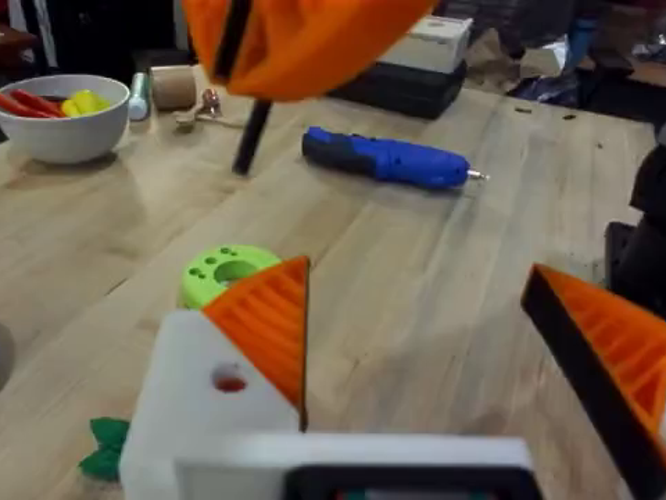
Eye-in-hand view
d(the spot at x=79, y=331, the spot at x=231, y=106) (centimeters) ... 50.1
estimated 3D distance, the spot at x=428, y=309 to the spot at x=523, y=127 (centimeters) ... 48.6
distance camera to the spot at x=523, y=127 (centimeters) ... 80.0
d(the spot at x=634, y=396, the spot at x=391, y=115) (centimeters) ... 68.6
